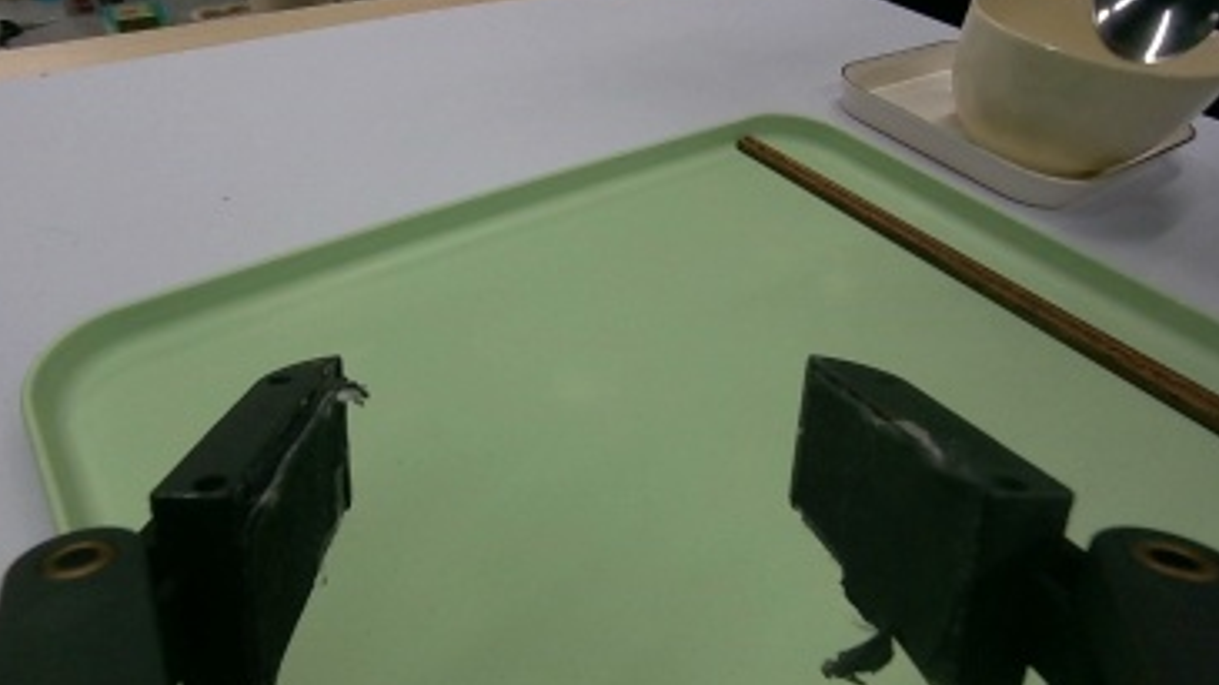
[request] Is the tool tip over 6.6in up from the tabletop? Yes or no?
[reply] no
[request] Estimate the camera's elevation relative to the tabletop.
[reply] 6.9in
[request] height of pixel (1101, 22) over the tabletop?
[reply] 2.6in
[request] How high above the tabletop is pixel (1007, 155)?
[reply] 0.6in
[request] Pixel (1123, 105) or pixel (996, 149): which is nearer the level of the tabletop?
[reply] pixel (996, 149)
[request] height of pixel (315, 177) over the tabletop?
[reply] 0.0in
